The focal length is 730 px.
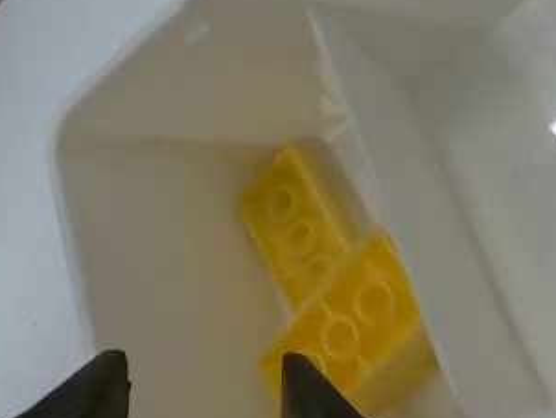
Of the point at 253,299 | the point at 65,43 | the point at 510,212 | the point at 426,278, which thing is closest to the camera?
the point at 426,278

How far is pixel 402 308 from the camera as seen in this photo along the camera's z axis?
0.655 ft

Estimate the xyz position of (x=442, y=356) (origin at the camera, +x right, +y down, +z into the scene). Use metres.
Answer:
(0.036, 0.033, 0.160)

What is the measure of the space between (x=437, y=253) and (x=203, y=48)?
89 millimetres

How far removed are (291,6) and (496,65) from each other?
7.1cm

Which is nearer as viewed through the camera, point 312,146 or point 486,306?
point 486,306

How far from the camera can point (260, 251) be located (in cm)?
27.0

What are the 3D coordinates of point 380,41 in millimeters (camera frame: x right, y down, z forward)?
(31, -51, 230)

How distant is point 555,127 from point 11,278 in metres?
0.282

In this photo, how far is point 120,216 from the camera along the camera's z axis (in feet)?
0.748

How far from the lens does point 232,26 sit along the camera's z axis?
0.211 metres

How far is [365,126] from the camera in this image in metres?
0.198

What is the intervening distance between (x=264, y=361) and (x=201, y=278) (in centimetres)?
3.5

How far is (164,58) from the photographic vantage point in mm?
216

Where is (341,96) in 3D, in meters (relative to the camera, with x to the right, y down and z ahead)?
(0.016, -0.029, 0.196)

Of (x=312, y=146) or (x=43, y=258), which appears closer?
(x=312, y=146)

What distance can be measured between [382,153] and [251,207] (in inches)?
3.26

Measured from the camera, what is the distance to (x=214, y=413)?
0.695ft

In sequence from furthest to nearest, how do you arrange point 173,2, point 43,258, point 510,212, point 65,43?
point 65,43, point 43,258, point 510,212, point 173,2

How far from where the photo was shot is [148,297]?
0.218 meters

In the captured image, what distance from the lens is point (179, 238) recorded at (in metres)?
0.243

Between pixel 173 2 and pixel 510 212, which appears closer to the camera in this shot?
pixel 173 2

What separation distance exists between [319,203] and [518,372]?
8.8cm
